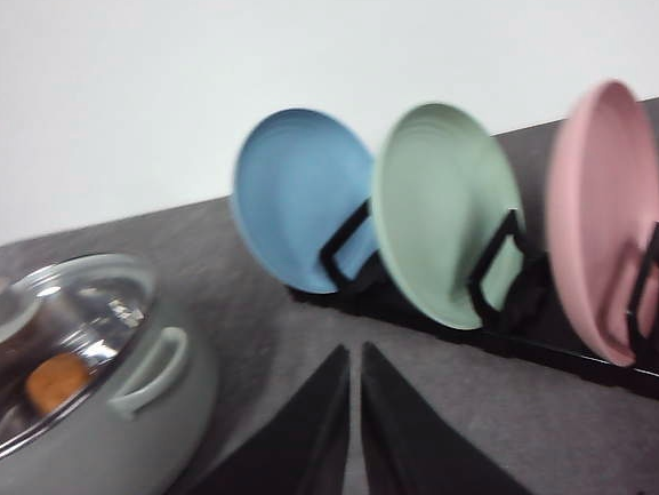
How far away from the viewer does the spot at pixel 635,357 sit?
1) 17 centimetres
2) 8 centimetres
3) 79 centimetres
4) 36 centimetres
4
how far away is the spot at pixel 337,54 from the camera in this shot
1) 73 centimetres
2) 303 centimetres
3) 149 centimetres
1
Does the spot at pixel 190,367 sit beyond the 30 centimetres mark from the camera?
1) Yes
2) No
1
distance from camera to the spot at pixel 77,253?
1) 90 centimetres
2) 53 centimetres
1
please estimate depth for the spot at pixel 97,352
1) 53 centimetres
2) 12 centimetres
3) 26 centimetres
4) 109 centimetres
1
